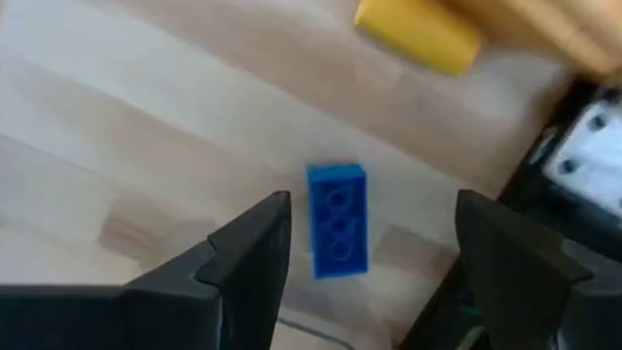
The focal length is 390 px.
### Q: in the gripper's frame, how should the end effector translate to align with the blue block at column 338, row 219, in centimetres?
left 0.9 centimeters and down 6.6 centimeters

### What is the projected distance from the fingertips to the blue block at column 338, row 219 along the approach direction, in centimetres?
9.9 centimeters

